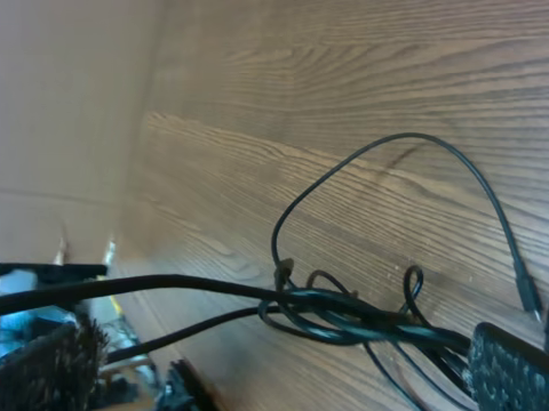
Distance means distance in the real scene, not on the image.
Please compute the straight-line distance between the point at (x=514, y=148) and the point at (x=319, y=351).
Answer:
About 0.263 metres.
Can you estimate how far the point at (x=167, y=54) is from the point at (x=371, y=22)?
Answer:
Approximately 0.531 metres.
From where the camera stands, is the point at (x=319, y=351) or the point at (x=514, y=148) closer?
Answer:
Should be the point at (x=514, y=148).
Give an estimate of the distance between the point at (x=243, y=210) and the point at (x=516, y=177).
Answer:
Around 0.335 metres, point to point.
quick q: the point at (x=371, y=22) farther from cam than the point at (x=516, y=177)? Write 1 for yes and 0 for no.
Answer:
1
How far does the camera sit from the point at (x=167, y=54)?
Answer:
The depth is 0.786 metres.
